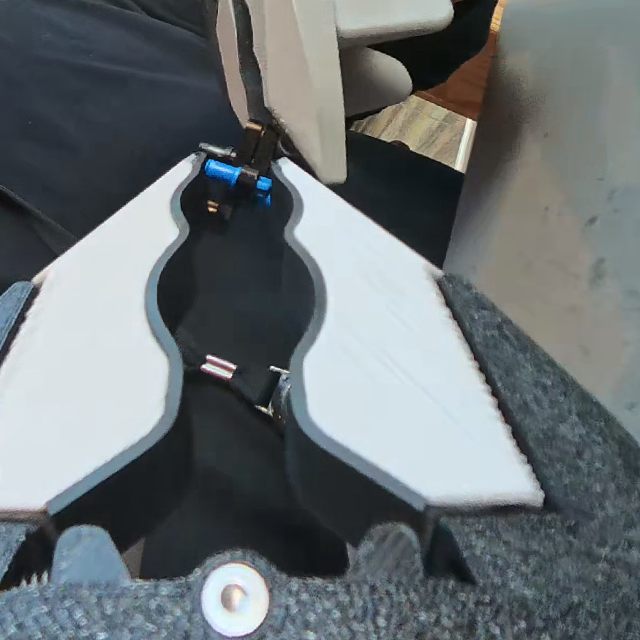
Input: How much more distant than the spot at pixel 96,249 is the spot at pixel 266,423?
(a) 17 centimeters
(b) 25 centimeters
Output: a
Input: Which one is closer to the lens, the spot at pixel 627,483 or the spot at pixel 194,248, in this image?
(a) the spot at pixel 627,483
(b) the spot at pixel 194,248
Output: a
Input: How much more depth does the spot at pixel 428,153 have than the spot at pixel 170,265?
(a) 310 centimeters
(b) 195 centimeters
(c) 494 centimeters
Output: b
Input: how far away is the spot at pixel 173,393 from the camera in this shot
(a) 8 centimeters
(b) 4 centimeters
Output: a
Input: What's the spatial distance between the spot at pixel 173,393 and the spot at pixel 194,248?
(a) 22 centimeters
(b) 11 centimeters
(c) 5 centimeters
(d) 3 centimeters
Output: a
